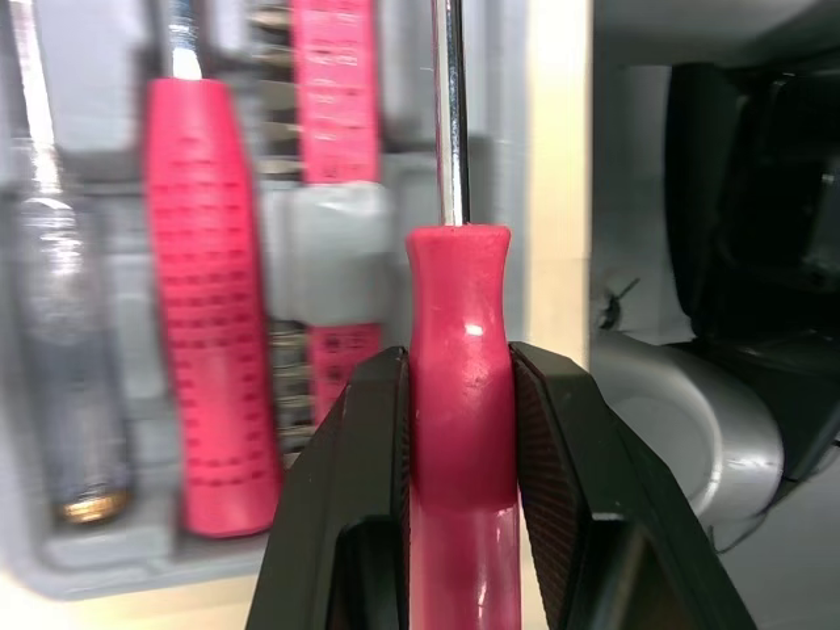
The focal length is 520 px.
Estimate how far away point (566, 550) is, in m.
0.063
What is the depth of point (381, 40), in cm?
12.5
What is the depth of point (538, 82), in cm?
14.4
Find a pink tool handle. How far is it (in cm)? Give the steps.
Position in the image: (200, 193)
Opposite edges: (187, 80), (236, 534)
Apparent span = sqrt((236 - 187)^2 + (534 - 80)^2) = 457 px
Real span ≈ 11.2 cm
Depth = focal length * real span / apparent span = 520 * 11.2 / 457 = 12.7 cm
